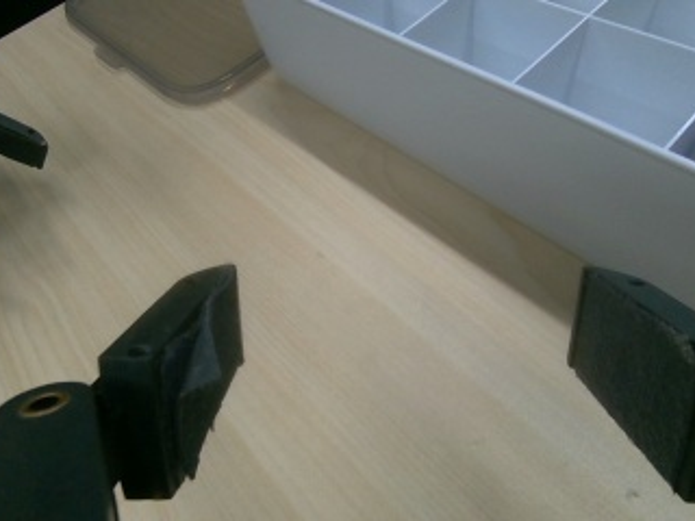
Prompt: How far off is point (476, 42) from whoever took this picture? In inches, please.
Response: 10.0 in or so.

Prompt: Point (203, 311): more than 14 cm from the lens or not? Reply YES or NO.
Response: NO.

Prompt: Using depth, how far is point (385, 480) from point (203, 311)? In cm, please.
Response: Just about 12.2 cm.

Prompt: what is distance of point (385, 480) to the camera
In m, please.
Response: Roughly 0.172 m.

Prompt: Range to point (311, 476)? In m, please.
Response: 0.178 m.

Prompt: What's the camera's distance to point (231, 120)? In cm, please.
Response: It's about 29.7 cm away.

